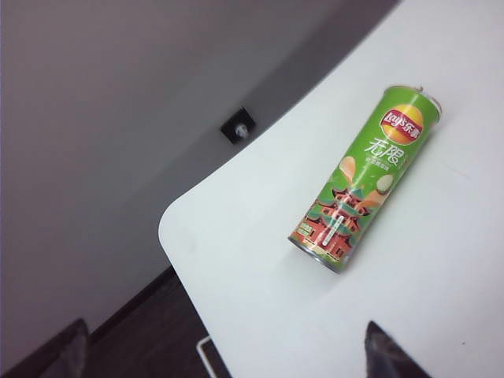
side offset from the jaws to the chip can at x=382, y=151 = Right 13 centimeters
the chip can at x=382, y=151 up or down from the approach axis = Down
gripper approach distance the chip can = 28 centimeters
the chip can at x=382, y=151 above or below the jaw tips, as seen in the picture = Above
